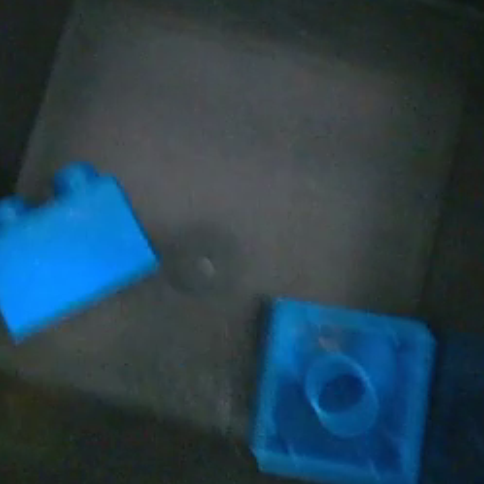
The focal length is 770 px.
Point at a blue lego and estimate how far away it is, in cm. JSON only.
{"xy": [346, 374], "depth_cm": 15.3}
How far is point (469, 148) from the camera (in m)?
0.177
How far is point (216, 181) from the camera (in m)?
0.184
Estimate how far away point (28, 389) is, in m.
0.175
